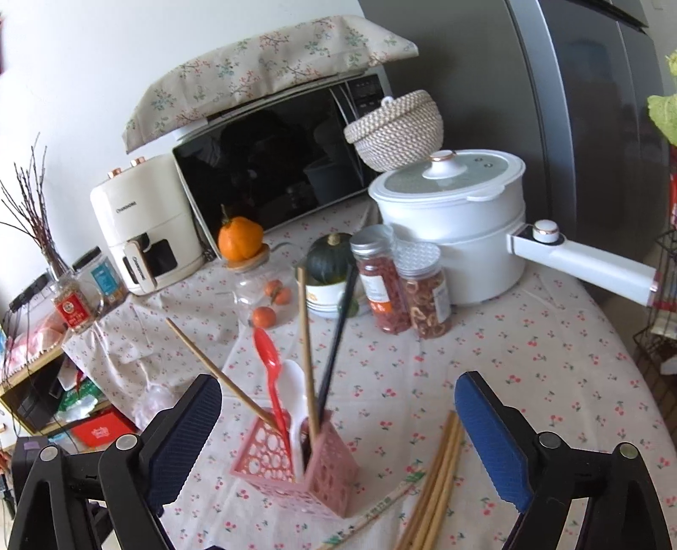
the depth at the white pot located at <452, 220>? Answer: Approximately 35.9 cm.
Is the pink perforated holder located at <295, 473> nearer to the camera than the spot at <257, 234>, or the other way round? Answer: The pink perforated holder located at <295, 473>, I think.
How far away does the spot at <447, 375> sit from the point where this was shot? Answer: The depth is 35.7 cm.
